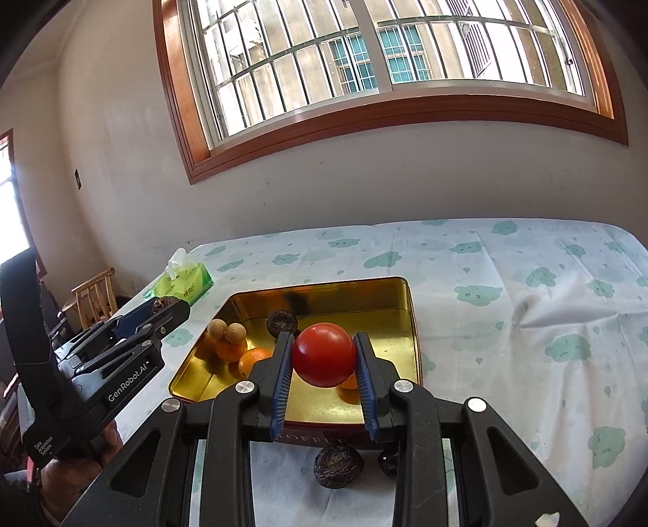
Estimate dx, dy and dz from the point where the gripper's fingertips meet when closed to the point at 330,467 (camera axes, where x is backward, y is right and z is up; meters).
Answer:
(-0.010, 0.004, -0.099)

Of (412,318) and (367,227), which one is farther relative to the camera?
(367,227)

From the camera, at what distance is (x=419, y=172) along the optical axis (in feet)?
1.83

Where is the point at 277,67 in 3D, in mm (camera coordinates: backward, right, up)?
(-695, -176, 798)

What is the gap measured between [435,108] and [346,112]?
22.3cm

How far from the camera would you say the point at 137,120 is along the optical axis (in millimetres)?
768

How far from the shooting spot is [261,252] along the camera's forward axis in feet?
1.92

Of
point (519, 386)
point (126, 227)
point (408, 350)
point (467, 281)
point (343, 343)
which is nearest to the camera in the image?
point (343, 343)

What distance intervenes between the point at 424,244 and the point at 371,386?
403mm

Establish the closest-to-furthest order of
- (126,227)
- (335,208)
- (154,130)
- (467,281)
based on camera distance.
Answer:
1. (467,281)
2. (335,208)
3. (154,130)
4. (126,227)

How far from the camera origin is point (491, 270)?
12.21 inches

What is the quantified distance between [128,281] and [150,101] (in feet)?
5.17

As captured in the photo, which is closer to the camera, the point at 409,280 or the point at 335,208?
the point at 409,280

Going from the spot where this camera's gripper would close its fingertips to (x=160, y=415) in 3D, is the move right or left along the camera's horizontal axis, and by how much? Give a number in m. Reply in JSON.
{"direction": "left", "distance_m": 0.053}

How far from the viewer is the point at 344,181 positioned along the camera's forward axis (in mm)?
651

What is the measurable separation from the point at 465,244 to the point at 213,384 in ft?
1.48

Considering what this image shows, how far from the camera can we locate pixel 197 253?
2.396ft

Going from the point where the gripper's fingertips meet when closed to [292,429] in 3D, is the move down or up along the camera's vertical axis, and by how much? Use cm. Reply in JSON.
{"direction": "down", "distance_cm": 7.7}

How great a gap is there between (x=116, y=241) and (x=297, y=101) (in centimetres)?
171.7

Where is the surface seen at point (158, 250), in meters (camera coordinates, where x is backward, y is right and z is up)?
(-1.208, -0.953, 0.150)

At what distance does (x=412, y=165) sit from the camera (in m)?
0.56

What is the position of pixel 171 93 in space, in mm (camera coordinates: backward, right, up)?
(-636, -590, 710)

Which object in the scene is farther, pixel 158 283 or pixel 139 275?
pixel 139 275

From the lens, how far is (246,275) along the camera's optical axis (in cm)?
50.3

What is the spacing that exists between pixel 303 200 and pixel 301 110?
31.8 cm

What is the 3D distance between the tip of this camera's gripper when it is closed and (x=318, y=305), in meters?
0.19

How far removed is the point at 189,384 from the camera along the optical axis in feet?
0.76
